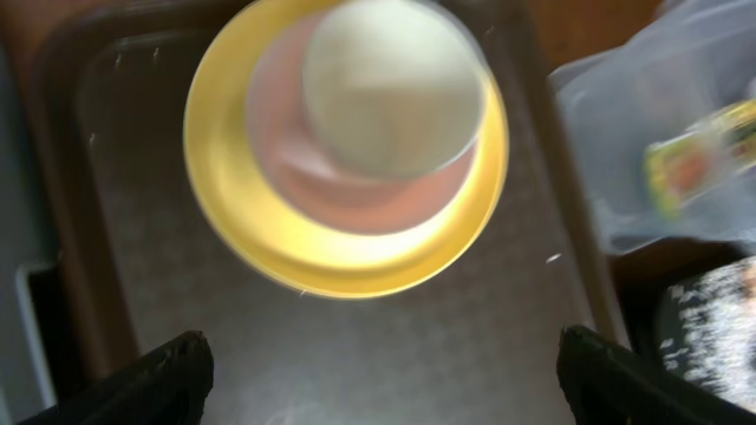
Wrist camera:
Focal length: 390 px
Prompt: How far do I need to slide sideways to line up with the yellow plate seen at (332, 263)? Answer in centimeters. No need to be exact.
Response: 3 cm left.

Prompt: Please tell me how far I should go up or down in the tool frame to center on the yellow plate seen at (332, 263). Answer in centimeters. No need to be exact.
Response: 5 cm down.

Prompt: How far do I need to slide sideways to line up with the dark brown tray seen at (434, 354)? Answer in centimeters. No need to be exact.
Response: 3 cm right.

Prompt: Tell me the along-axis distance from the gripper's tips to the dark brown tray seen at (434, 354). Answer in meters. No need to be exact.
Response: 0.10 m.

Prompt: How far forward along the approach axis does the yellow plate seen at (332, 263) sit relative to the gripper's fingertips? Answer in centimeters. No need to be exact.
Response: 12 cm.

